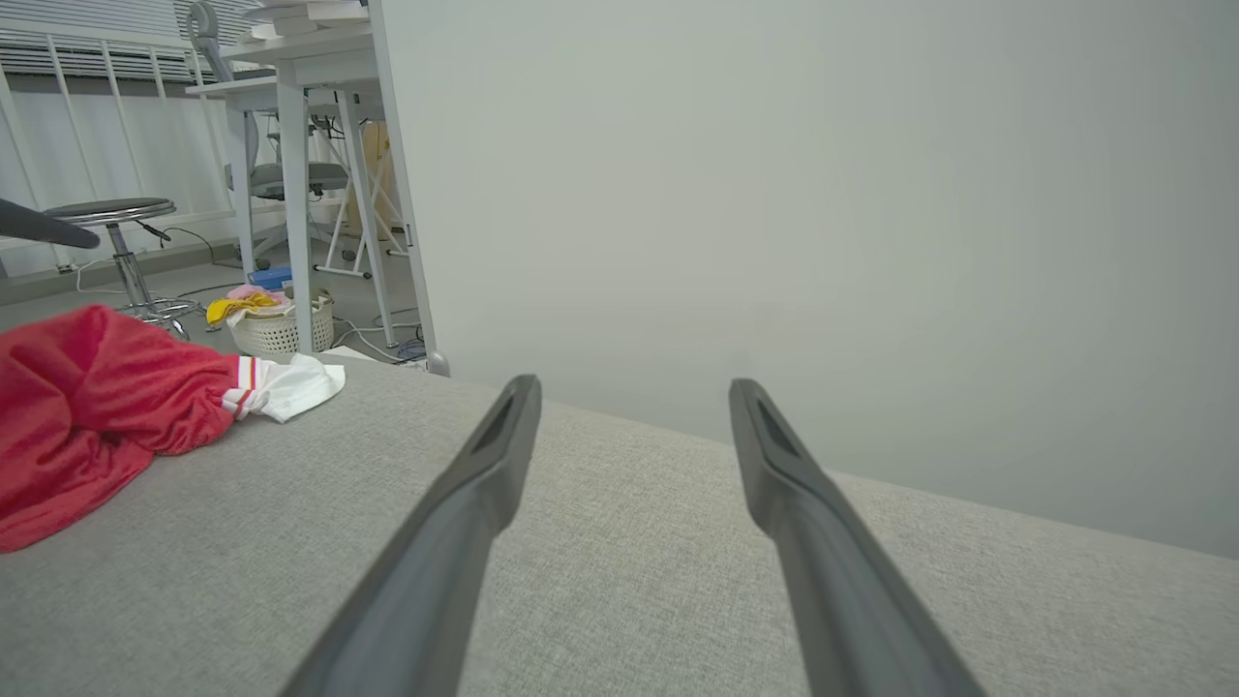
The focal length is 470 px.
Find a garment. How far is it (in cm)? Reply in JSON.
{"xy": [118, 393], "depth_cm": 30.5}
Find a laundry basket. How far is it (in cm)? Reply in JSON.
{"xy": [264, 335], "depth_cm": 132.0}
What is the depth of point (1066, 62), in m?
0.350
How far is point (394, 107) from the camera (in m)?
0.662
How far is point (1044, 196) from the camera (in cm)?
38.7
